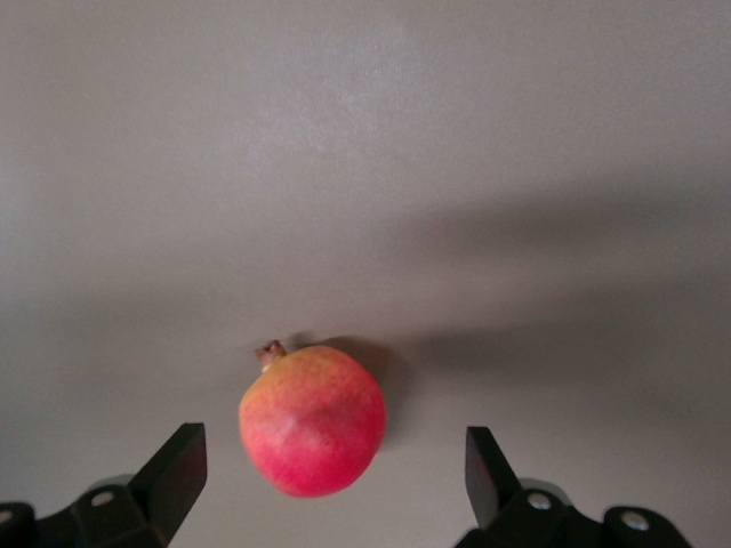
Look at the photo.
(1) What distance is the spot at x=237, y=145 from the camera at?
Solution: 253 mm
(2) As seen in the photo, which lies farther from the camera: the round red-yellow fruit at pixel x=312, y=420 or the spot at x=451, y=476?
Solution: The spot at x=451, y=476
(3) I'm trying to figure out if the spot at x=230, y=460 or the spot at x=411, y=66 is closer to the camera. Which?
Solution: The spot at x=411, y=66
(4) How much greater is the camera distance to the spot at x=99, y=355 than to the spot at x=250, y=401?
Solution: 79 mm
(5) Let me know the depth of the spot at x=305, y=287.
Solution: 266 mm
